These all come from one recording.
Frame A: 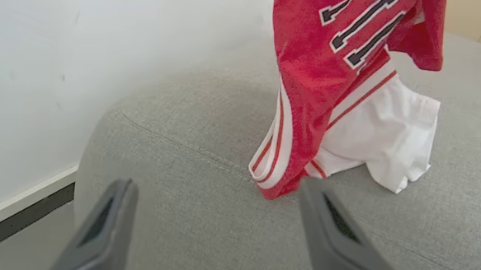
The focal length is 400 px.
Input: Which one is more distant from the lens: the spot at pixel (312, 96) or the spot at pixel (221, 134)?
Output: The spot at pixel (221, 134) is farther.
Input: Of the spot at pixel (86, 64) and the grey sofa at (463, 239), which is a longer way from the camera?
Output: My answer is the spot at pixel (86, 64).
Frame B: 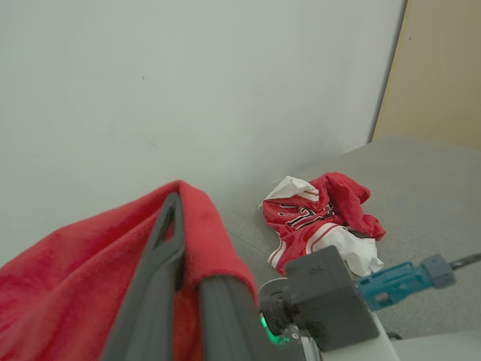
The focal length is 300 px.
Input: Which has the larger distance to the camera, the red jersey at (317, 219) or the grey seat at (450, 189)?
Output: The grey seat, I'd say.
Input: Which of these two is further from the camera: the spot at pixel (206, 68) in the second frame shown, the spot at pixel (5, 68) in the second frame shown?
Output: The spot at pixel (206, 68) in the second frame shown is farther.
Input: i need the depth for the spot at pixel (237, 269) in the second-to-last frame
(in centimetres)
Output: Roughly 37.6 cm.
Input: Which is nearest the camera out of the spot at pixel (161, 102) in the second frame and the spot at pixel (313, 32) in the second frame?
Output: Looks like the spot at pixel (161, 102) in the second frame.
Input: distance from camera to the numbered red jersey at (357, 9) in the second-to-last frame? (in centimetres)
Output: Somewhere near 31.5 cm.
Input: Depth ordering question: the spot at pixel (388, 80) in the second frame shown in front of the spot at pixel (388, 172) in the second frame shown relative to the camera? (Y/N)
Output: N
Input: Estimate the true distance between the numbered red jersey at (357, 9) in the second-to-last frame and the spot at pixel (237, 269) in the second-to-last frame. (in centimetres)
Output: It comes to 24.8 cm.
